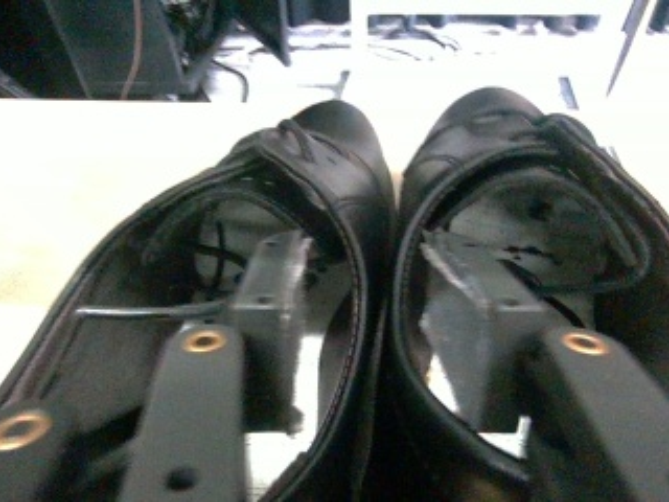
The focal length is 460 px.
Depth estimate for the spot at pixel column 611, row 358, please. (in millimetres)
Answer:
64 millimetres or so.
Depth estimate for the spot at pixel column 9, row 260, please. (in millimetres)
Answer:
247 millimetres or so.
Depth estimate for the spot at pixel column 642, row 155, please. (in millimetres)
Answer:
300 millimetres or so.
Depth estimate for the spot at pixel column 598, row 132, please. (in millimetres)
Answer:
319 millimetres or so.
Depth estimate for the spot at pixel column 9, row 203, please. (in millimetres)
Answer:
282 millimetres or so.
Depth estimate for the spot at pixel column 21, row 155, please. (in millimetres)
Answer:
318 millimetres or so.
